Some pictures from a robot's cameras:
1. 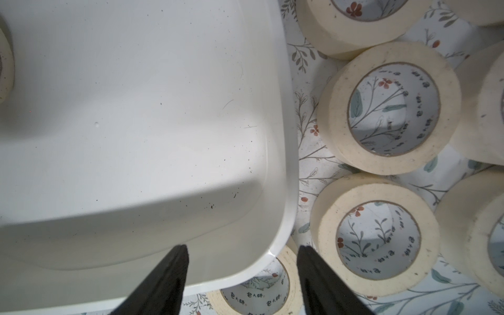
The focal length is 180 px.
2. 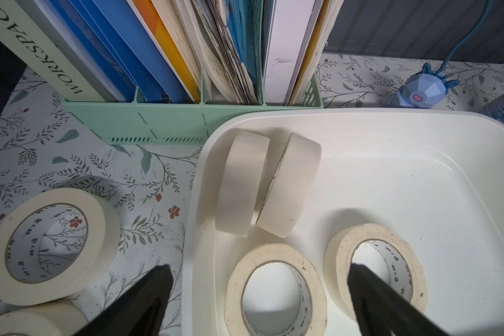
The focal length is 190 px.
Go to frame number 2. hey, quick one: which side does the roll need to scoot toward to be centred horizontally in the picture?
Right.
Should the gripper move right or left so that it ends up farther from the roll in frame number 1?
Left.
